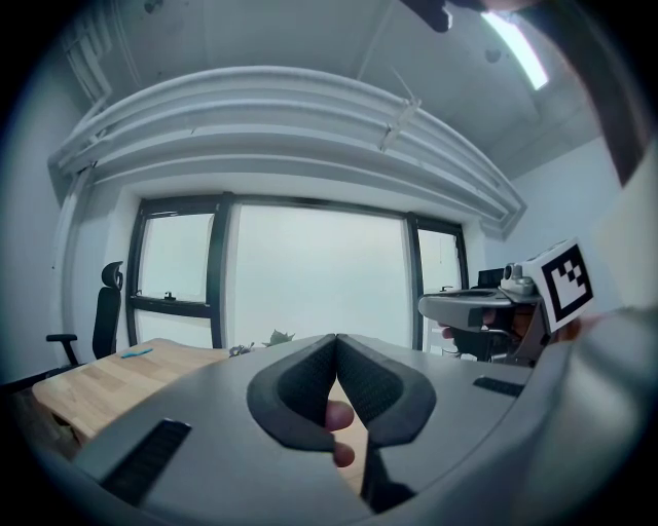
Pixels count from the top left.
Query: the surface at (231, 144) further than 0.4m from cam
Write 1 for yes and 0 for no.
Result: 1
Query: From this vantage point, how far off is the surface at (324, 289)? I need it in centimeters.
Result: Looks like 122.4cm.
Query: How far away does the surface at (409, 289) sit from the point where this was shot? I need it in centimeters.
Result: 140.9cm or so.
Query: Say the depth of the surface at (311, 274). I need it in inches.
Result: It's roughly 47.9in from the lens.
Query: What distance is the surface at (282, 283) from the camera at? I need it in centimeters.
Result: 115.3cm or so.
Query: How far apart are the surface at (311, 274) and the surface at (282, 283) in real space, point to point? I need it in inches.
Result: Just about 9.2in.
